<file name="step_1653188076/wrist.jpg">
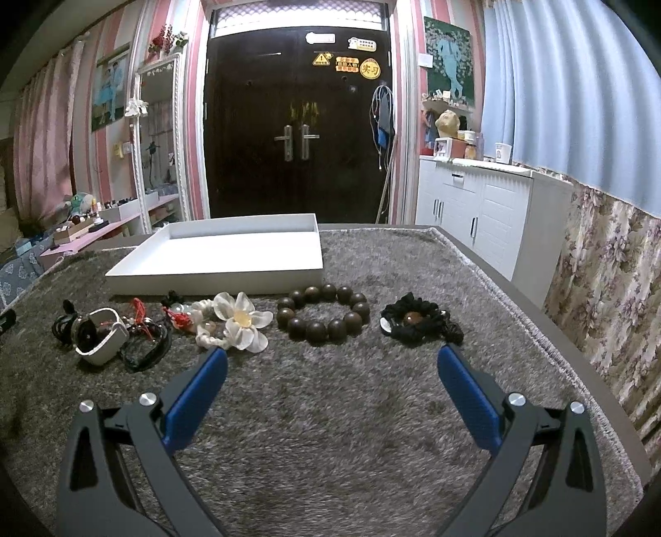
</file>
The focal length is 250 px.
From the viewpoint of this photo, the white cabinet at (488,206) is 0.90 metres away.
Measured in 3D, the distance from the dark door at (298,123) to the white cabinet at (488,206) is 1.42 metres.
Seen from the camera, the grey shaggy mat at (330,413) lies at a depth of 0.16 metres.
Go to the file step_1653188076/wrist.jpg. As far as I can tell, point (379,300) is 0.30 metres from the camera.
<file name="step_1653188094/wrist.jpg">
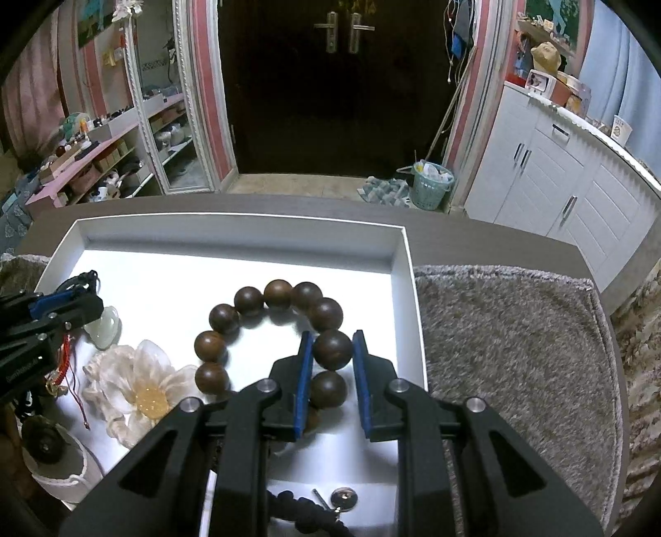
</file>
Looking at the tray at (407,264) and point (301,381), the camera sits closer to point (301,381).
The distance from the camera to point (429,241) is 0.22 metres.
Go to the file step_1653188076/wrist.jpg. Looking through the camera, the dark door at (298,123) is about 1.64 metres away.
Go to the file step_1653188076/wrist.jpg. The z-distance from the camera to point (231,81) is 1.42 metres.
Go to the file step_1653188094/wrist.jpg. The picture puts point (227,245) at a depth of 0.19 metres.
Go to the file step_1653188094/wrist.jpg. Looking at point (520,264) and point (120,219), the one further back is point (520,264).
